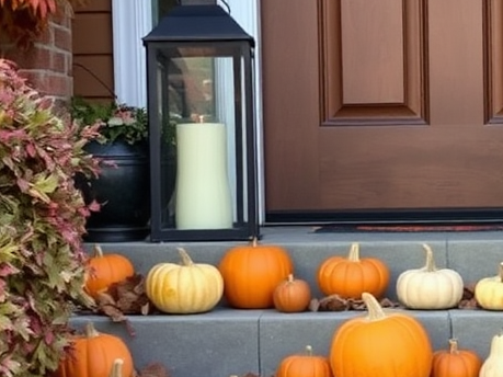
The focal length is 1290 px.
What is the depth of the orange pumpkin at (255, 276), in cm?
334.4
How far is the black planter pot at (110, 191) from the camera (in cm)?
367.6
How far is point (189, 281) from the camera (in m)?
3.227
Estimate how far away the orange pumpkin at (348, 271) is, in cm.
332.6
